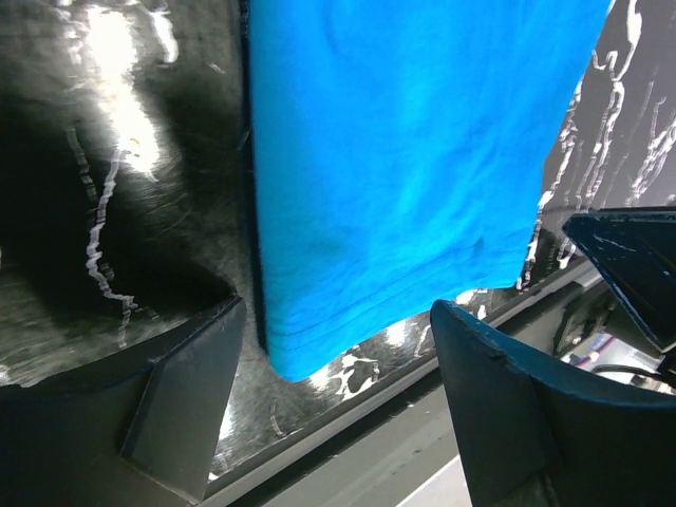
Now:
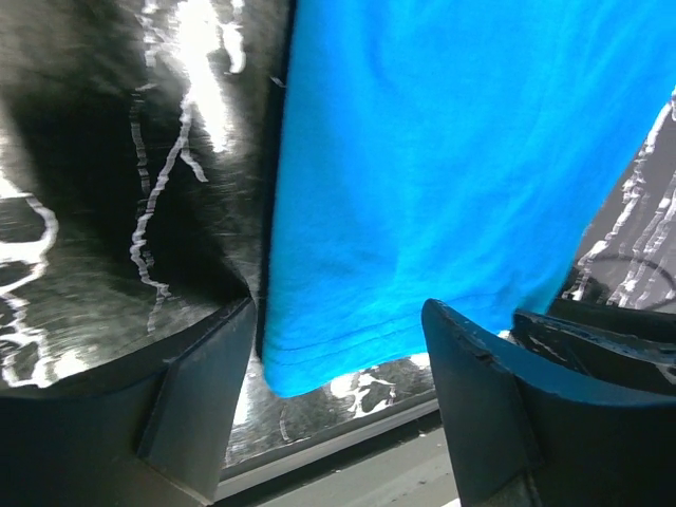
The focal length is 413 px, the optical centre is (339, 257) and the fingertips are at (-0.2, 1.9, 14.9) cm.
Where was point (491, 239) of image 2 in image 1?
[461, 194]
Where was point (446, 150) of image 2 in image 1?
[408, 115]
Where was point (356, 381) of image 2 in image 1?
[340, 364]
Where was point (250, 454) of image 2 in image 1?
[246, 456]
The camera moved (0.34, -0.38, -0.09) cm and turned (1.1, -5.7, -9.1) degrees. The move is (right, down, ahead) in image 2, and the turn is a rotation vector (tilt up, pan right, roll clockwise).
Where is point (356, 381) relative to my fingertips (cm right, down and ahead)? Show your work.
In image 1: (340, 364)
Lens distortion: small
Corrected for the turn = (340, 364) rotated by (-1.1, 5.7, 9.1) degrees = (363, 375)
Parallax in x = 363 - 356 = 7 px, too small to triangulate
Depth by eye ~ 20.6 cm
Right of the camera = (x - centre x) * depth / focal length = (356 - 339) * 20.6 / 413 = 0.8 cm
Down from the camera = (y - centre y) * depth / focal length = (381 - 257) * 20.6 / 413 = 6.2 cm
From the fingertips = (right, down, depth) - fingertips = (0.8, 6.2, 20.6) - (-0.2, 1.9, 14.9) = (1.0, 4.3, 5.7) cm
Between the fingers? no
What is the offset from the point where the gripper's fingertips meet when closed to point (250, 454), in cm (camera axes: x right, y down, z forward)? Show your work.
In image 1: (246, 456)
Lens distortion: small
Corrected for the turn = (246, 456) rotated by (-1.1, 5.7, 9.1) degrees = (257, 448)
Parallax in x = 257 - 250 = 7 px, too small to triangulate
Depth by eye ~ 19.8 cm
Right of the camera = (x - centre x) * depth / focal length = (250 - 339) * 19.8 / 413 = -4.3 cm
Down from the camera = (y - centre y) * depth / focal length = (454 - 257) * 19.8 / 413 = 9.4 cm
From the fingertips = (right, down, depth) - fingertips = (-4.3, 9.4, 19.8) - (-0.2, 1.9, 14.9) = (-4.1, 7.5, 4.9) cm
Between the fingers? no
